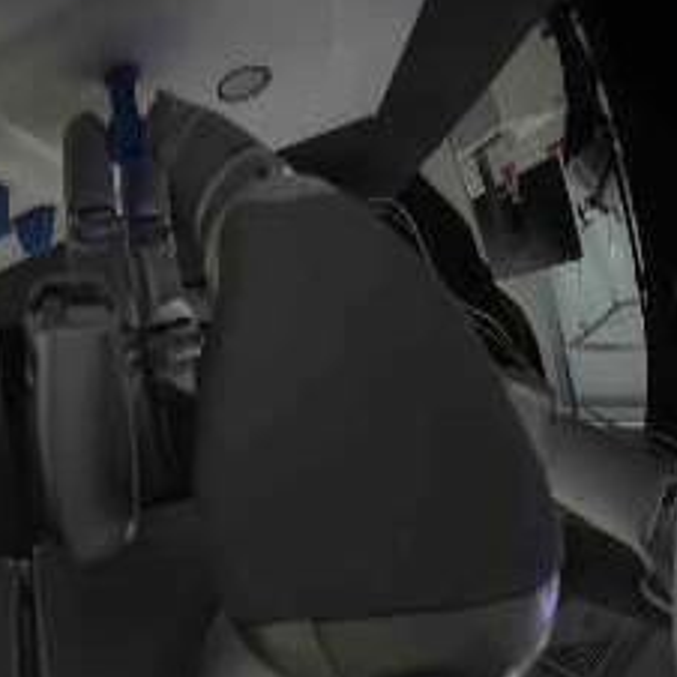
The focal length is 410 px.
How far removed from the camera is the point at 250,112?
17.1 cm

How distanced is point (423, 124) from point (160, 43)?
10.40 inches

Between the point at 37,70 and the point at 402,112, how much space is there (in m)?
0.243

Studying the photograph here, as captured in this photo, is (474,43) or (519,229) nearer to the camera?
(474,43)

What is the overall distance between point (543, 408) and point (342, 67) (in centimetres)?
45.5

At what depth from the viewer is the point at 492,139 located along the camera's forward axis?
1.470 metres

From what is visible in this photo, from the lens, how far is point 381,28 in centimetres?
15.0

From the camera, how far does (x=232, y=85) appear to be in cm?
14.1

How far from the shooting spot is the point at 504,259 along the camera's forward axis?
1.643 m

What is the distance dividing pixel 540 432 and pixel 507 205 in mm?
1292

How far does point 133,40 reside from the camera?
94 mm

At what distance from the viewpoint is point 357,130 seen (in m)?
0.269

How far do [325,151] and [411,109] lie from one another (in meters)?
0.069

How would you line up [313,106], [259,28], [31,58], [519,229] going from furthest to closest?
[519,229]
[313,106]
[259,28]
[31,58]

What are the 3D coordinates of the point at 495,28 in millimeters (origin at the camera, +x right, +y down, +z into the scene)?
(97, -134, 199)

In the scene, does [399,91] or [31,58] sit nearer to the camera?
[31,58]

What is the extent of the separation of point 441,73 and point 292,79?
12.2 centimetres

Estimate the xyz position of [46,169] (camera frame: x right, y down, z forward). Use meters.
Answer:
(-0.121, -0.055, 0.133)

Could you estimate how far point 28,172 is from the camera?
127 millimetres

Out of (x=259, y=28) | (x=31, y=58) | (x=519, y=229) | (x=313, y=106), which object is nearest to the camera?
(x=31, y=58)

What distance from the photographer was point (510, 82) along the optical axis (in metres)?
1.369

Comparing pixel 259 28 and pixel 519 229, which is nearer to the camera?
pixel 259 28

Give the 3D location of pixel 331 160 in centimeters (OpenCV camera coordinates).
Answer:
(-0.4, -11.3, 31.3)
